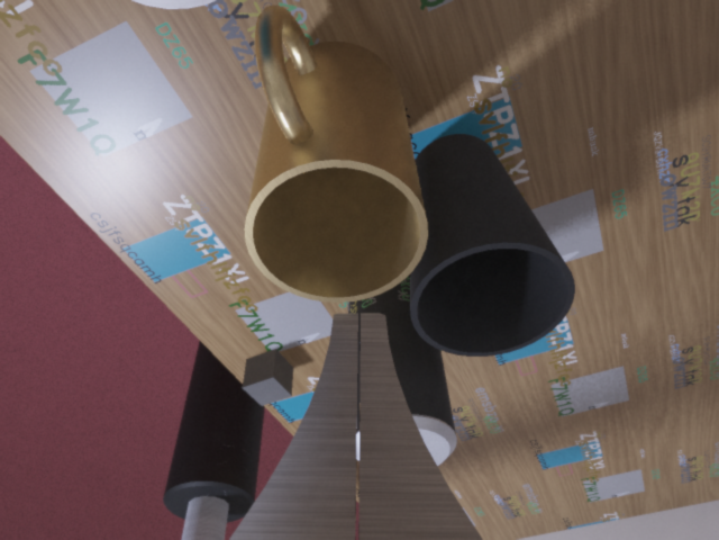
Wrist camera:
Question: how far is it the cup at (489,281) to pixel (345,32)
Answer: About 14.5 cm

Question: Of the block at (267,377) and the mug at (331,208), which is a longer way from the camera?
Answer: The block

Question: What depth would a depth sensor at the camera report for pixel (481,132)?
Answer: About 30.8 cm

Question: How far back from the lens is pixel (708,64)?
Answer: About 28.7 cm

